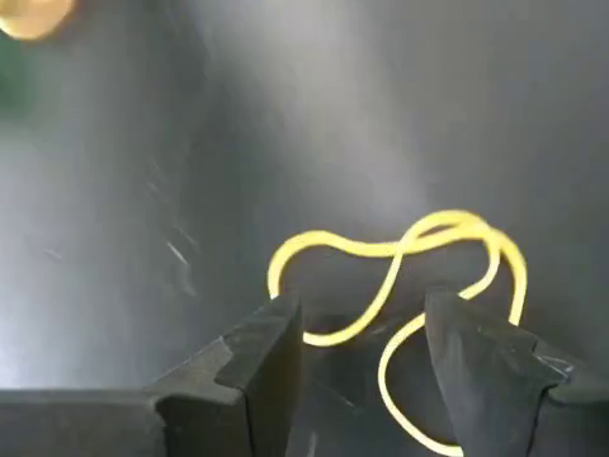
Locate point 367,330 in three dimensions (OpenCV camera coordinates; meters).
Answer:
(0.021, 0.034, 0.135)

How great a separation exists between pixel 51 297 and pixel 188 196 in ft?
0.210

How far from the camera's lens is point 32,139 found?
16.9 cm

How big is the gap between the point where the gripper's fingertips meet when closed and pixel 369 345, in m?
0.032

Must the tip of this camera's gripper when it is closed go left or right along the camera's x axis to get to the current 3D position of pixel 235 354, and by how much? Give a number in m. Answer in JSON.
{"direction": "left", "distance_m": 0.028}

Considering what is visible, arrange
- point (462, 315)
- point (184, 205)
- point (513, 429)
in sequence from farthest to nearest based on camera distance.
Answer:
point (184, 205) → point (462, 315) → point (513, 429)

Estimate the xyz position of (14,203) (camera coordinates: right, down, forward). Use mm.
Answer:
(-113, -10, 166)

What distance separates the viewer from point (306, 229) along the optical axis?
14.4 cm

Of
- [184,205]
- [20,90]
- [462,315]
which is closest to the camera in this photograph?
[462,315]

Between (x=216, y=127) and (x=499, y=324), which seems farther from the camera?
(x=216, y=127)

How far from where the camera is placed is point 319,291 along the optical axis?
0.140 meters

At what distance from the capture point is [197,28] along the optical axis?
164mm

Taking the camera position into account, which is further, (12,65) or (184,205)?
(12,65)

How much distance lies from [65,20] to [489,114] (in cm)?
17.3

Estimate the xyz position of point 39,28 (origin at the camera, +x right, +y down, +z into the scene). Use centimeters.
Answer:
(-10.9, -8.3, 17.6)

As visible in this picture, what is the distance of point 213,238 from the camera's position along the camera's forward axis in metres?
0.149

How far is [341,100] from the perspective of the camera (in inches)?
5.85

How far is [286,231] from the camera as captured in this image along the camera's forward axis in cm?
14.5

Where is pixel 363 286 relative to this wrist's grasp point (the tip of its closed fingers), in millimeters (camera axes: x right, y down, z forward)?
(3, -1, 29)

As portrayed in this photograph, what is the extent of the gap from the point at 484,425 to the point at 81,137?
168 mm

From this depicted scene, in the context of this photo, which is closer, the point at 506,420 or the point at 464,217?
the point at 506,420

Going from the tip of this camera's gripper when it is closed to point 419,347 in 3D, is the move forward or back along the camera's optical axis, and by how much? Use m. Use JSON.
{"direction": "forward", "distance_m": 0.022}

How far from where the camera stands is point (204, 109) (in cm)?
15.8

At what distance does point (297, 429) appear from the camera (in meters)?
0.134

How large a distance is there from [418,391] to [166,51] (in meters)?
0.156

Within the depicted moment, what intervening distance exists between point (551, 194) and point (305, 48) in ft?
0.333

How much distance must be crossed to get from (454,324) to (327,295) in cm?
6.0
